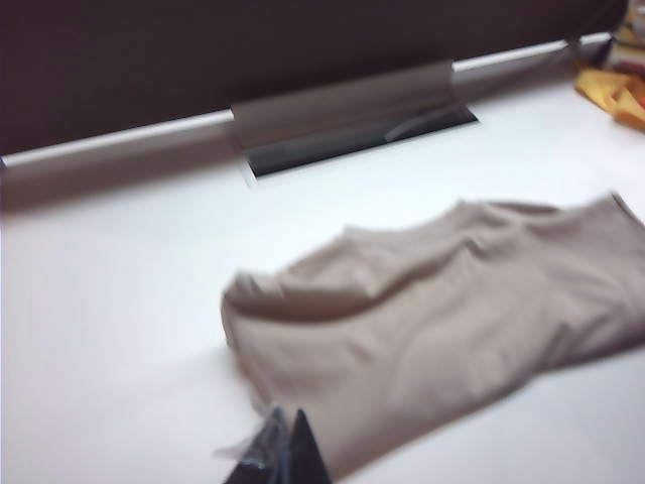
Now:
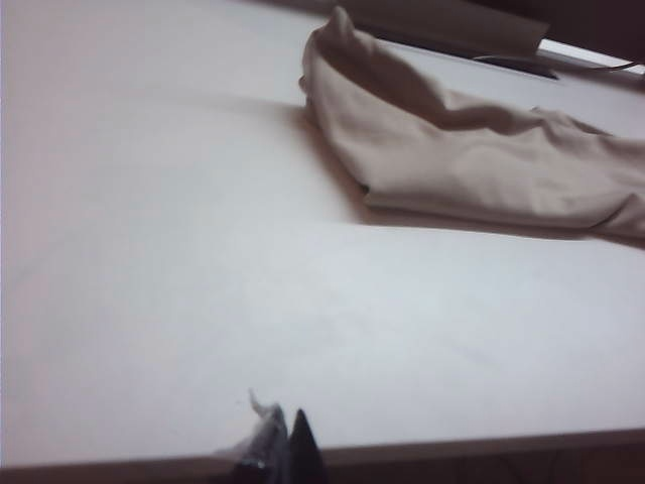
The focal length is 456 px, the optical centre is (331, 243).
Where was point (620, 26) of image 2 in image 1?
[528, 19]
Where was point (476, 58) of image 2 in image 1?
[389, 138]
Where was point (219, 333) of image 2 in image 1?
out of view
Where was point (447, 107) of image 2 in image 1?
[369, 295]
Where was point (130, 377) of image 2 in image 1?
out of view
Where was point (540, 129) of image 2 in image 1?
[466, 250]
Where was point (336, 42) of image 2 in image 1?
[246, 301]
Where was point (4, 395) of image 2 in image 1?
out of view
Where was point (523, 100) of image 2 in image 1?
[445, 186]
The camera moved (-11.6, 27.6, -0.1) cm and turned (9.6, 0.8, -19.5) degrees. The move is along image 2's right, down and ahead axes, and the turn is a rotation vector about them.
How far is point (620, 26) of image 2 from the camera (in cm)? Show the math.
Match in image 1: (528, 19)
Lens distortion: small
Corrected for the turn = (528, 19) rotated by (-9.6, -0.8, 19.5) degrees = (558, 178)
Disparity in y = 178 - 26 = 152 px
Pixels from centre = 178 - 243 = -65 px
Depth = (focal length * move down - pixels from centre * move ahead) / disparity = (456 * 27.6 - (-65) * (-0.1)) / 152 = (12585.6 - 6.5) / 152 = 12579.1 / 152 = 82.8 cm
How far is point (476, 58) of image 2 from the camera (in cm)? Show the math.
Match in image 1: (389, 138)
Lens distortion: small
Corrected for the turn = (389, 138) rotated by (-9.6, -0.8, 19.5) degrees = (400, 238)
Disparity in y = 238 - 58 = 180 px
Pixels from centre = 238 - 243 = -5 px
Depth = (focal length * move down - pixels from centre * move ahead) / disparity = (456 * 27.6 - (-5) * (-0.1)) / 180 = (12585.6 - 0.5) / 180 = 12585.1 / 180 = 69.9 cm
